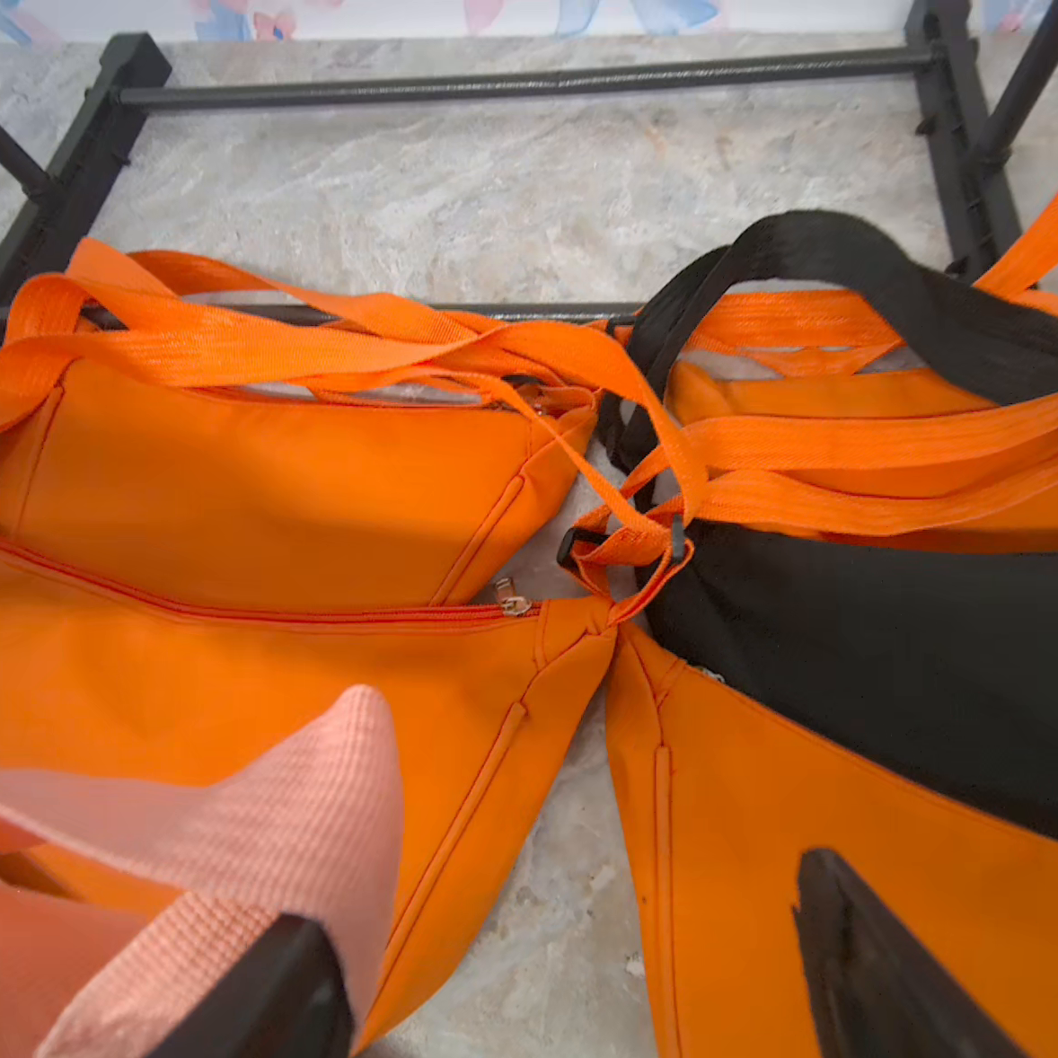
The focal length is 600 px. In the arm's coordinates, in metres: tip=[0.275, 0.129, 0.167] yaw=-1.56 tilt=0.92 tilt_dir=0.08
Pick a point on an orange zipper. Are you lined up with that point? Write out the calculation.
Orange zipper: pixel (422, 615)
Where the gripper would land if lowered vertically: (632, 867)
Gap right in the picture ≈ -0.084 m
Gap up in the picture ≈ 0.085 m
Picture right, in the arm's axes = (cos(yaw), sin(yaw)) = (cos(-1.56), sin(-1.56)) = (0.011, -1.000)
Picture up, in the arm's axes = (-sin(yaw), cos(yaw)) = (1.000, 0.011)
Move = gap right * picture right + gap up * picture up = -0.084 * (0.011, -1.000) + 0.085 * (1.000, 0.011) = (0.084, 0.085) m
Target = tip + move = (0.275, 0.129) + (0.084, 0.085) = (0.359, 0.214) m
Length of the move = sqrt(0.084^2 + 0.085^2) = 0.120 m
Lined up (within 0.02 m)? 0.120 >= 0.02, so no
